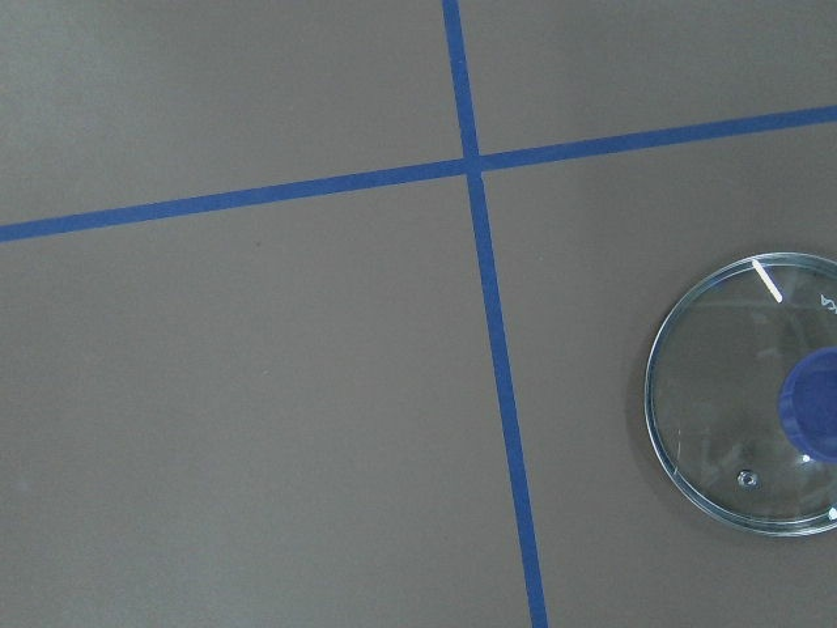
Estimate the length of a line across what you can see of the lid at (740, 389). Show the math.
Physical size ≈ 16.5 cm
Endpoints: (740, 261), (740, 526)
Size in the image = 526 - 261 = 265 px
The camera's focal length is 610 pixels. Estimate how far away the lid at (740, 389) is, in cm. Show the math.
Depth = focal length × physical size / size in the image = 610 × 16.5 / 265 = 38.0 cm
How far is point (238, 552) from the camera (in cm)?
38.1
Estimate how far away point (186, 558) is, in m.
0.381
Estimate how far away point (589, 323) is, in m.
0.382
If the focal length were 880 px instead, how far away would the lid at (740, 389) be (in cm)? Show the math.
Depth = focal length × physical size / size in the image = 880 × 16.5 / 265 = 54.8 cm
